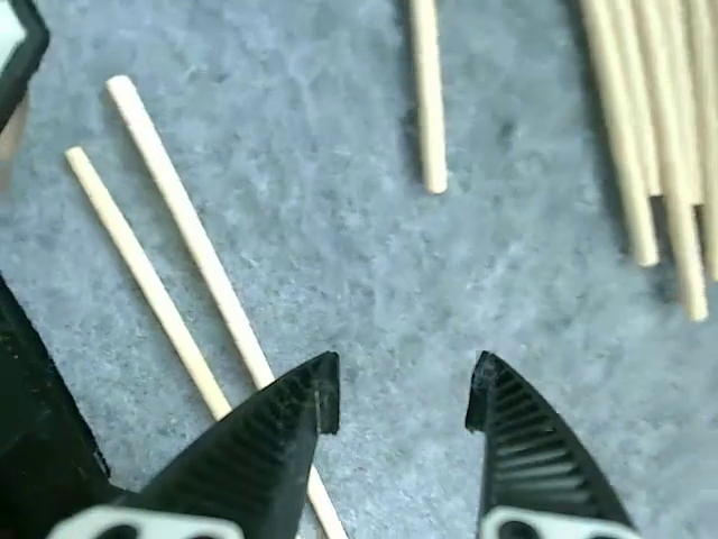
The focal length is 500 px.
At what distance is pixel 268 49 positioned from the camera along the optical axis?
12.8 cm

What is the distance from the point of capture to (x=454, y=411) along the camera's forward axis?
16.4cm

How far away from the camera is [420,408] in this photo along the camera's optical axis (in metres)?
0.164

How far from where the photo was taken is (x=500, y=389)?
11.0cm

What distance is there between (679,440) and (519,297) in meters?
0.077

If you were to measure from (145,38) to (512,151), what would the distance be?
99mm

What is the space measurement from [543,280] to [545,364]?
0.093 ft

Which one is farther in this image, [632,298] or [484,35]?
[632,298]

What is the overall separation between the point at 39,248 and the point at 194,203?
0.155 ft

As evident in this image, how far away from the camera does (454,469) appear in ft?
0.565

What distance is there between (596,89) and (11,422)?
194 millimetres

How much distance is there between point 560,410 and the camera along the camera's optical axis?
164 mm

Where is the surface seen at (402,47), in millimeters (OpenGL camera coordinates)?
(8, 57, -129)

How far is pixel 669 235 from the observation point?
14.5 cm

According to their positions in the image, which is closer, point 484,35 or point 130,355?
point 484,35

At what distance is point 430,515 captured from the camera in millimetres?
179

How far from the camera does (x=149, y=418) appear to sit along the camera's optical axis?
16.4 centimetres

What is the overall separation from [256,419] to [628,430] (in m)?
0.128

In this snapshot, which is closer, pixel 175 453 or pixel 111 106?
pixel 111 106

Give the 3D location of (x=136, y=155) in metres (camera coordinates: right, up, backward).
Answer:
(-0.063, 0.031, -0.136)

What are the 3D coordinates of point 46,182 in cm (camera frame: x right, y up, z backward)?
(-8.9, 2.4, -13.9)
